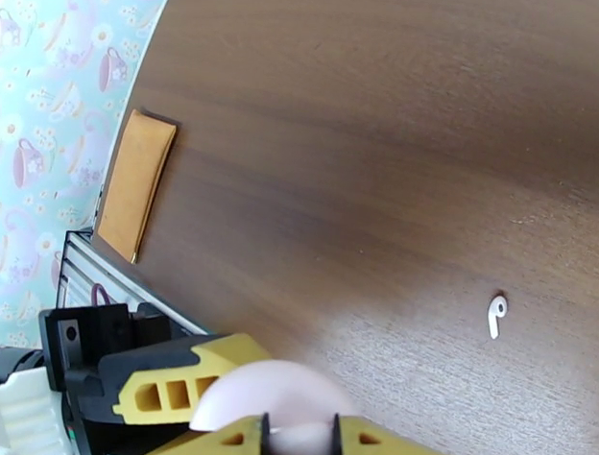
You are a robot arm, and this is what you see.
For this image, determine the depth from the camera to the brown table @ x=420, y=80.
Maybe 31.3cm.
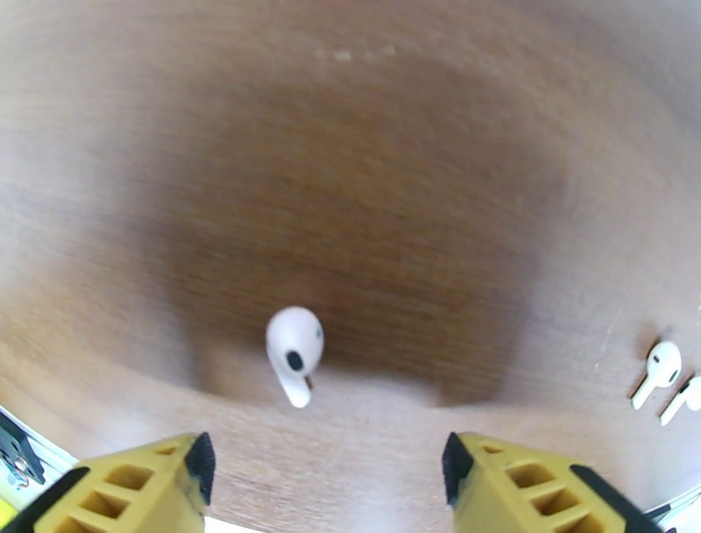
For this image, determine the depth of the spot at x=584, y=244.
Maybe 7.9cm.
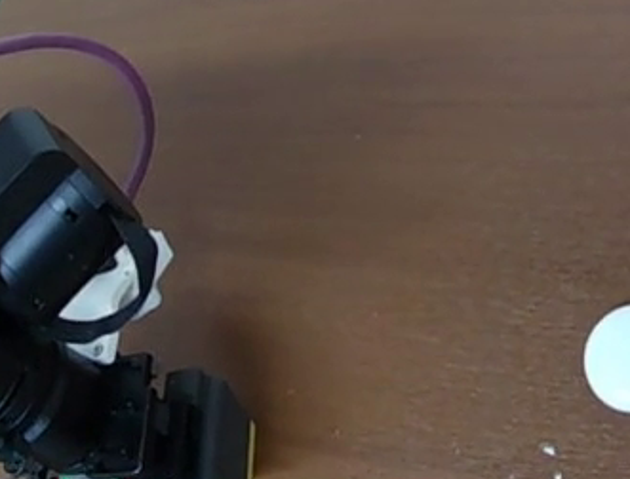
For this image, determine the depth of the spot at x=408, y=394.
Maybe 39.8cm.
